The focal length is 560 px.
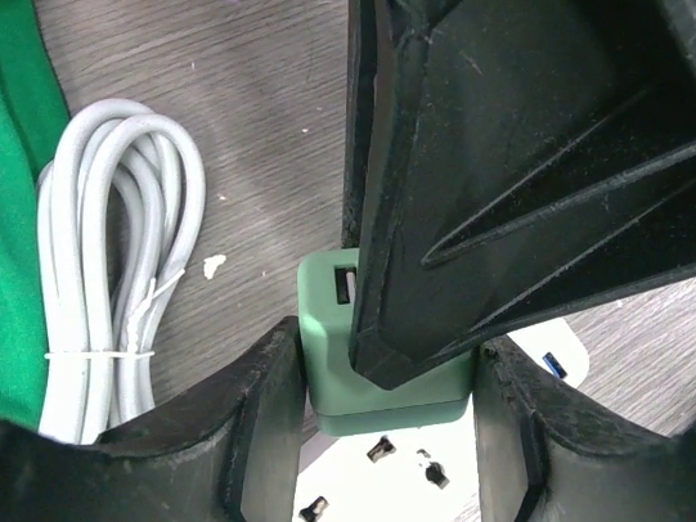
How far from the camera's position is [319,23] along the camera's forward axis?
9.62 inches

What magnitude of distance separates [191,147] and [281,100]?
50 mm

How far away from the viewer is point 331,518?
18.7 centimetres

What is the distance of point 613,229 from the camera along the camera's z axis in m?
0.093

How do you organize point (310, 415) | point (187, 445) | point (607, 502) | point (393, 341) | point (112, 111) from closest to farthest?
point (607, 502) → point (187, 445) → point (393, 341) → point (112, 111) → point (310, 415)

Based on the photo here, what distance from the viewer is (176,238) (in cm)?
20.6

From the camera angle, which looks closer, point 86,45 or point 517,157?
point 517,157

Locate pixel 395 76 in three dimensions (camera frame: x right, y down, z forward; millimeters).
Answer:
(6, -23, 70)

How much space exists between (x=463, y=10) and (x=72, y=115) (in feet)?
0.631

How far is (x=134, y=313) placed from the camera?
7.39 inches

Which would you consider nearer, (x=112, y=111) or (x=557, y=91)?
(x=557, y=91)

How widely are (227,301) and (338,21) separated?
131 millimetres

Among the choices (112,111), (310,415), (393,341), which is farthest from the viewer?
(310,415)

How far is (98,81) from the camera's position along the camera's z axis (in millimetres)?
223

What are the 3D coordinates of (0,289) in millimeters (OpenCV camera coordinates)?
(-105, 9, 177)

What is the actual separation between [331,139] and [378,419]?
5.40 inches

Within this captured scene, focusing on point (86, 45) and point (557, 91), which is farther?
point (86, 45)

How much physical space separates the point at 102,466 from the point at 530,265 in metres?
0.076

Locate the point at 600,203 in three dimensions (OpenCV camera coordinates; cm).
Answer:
(4.2, -1.0, 8.9)

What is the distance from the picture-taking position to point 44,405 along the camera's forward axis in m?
0.179

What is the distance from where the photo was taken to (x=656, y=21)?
0.060 meters

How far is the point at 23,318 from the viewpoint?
0.181 meters

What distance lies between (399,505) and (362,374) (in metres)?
0.098
